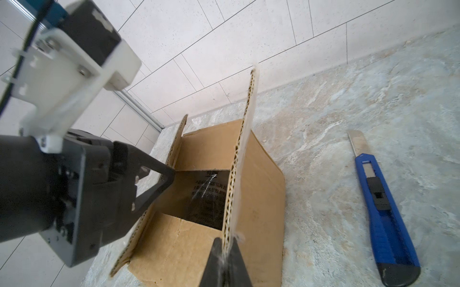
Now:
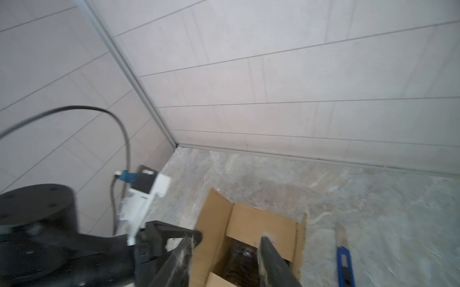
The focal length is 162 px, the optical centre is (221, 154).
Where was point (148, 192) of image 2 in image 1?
moved
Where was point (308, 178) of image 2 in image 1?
[302, 98]
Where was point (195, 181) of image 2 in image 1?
hidden
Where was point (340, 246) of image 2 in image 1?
[359, 154]
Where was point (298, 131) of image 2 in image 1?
[277, 46]
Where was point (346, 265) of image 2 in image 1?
[372, 174]
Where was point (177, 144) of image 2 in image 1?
[163, 128]
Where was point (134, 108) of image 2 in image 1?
[99, 97]
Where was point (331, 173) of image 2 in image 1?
[331, 80]
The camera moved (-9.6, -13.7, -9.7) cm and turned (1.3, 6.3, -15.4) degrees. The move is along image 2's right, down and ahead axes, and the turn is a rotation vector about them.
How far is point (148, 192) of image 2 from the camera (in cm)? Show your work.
Same point in image 1: it moved, so can't triangulate
Depth ≈ 21.9 cm
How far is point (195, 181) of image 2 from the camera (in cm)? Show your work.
Same point in image 1: hidden, so can't triangulate
Depth ≈ 63.9 cm
